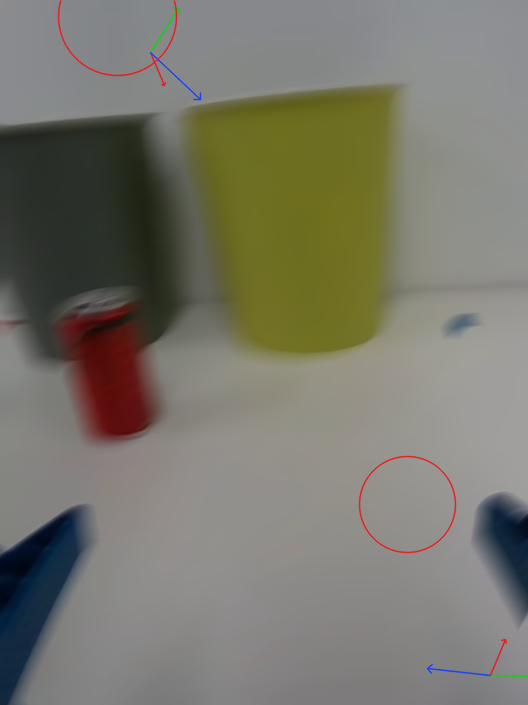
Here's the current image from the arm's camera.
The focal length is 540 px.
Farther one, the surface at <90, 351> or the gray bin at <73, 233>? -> The gray bin at <73, 233> is the farther one.
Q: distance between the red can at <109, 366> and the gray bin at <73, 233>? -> It's about 18.8 cm.
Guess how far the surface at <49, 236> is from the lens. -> 50.1 cm, roughly.
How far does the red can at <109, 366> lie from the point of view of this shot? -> Looks like 37.8 cm.
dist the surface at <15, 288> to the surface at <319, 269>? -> I get 30.2 cm.
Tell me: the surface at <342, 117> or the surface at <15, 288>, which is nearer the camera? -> The surface at <342, 117>, I think.
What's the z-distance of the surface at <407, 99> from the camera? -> It's about 56.3 cm away.
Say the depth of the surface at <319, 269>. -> I'd estimate 47.7 cm.
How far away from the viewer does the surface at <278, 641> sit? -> 23.4 cm, roughly.
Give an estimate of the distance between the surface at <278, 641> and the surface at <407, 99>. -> 53.6 cm or so.
